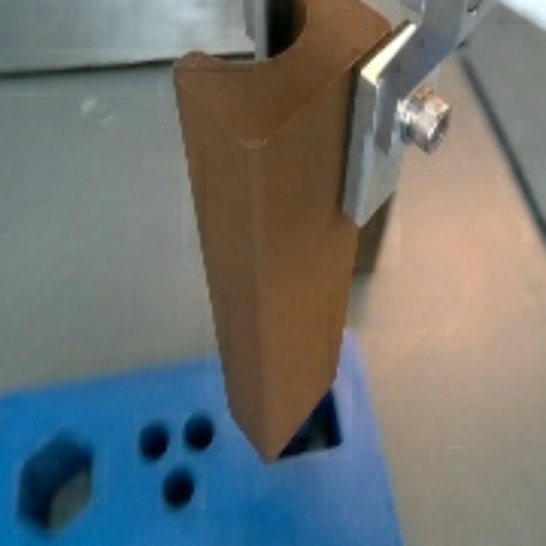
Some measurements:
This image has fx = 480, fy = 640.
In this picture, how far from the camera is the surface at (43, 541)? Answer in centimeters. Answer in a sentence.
In camera coordinates, the surface at (43, 541) has a depth of 26.3 cm.
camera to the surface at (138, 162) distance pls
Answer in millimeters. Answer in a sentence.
Seen from the camera, the surface at (138, 162) lies at a depth of 457 mm.
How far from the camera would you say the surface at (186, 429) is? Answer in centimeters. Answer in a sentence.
Seen from the camera, the surface at (186, 429) lies at a depth of 29.6 cm.
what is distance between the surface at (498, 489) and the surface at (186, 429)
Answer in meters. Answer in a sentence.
The distance of the surface at (498, 489) from the surface at (186, 429) is about 0.219 m.
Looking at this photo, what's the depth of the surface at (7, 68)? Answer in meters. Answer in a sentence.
The distance between the lens and the surface at (7, 68) is 0.501 m.
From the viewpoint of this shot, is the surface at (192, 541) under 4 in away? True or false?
False.
